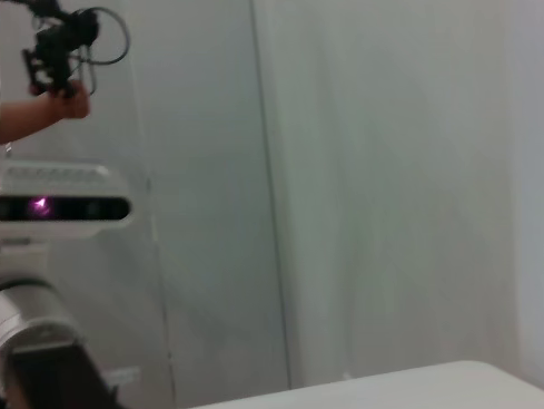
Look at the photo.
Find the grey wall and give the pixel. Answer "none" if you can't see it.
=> (397, 156)
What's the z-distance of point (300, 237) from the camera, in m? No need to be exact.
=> 1.66 m
